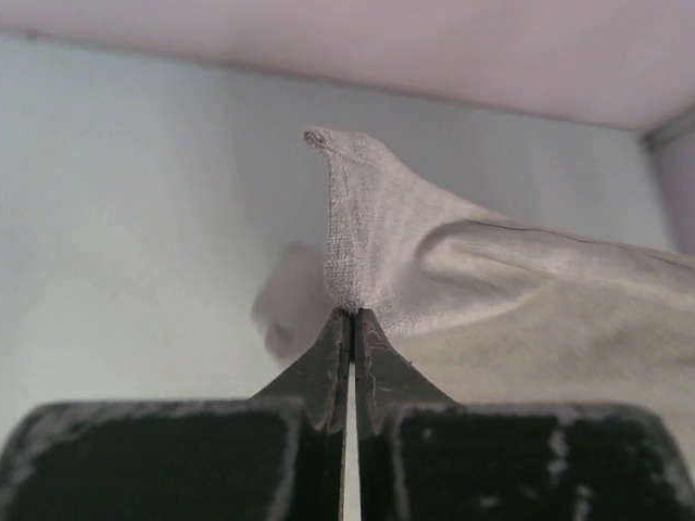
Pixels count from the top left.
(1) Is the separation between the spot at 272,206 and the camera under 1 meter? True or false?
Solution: True.
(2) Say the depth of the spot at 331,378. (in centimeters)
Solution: ~8.8 centimeters.
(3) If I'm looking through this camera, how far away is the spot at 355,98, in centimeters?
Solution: ~62.8 centimeters.
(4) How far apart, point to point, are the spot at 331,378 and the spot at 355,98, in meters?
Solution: ~0.591 meters.
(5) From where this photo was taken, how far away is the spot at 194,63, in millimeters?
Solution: ~571 millimeters.
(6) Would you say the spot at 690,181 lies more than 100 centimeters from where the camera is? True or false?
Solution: False.
